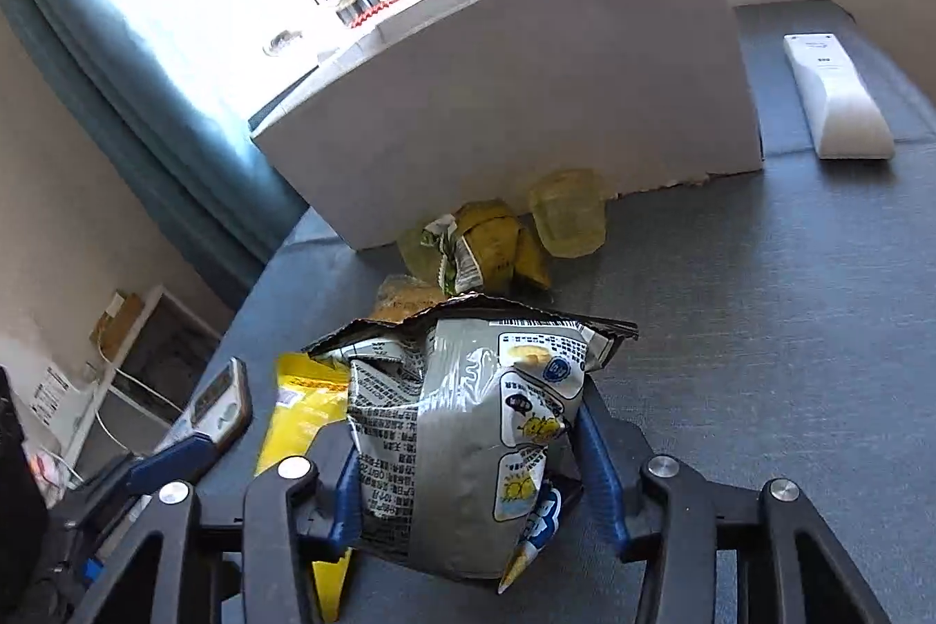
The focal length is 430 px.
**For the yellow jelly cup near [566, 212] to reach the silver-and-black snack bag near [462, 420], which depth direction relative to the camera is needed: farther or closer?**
closer

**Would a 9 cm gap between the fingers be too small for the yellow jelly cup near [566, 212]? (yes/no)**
No.

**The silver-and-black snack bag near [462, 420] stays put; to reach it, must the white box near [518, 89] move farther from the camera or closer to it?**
closer

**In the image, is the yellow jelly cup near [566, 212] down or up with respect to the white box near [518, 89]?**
down

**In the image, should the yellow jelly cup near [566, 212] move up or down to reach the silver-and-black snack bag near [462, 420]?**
down

